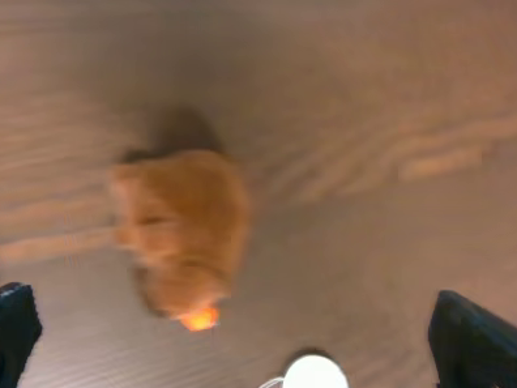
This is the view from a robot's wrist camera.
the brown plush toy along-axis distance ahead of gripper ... 6.8 in.
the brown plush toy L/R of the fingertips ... Left.
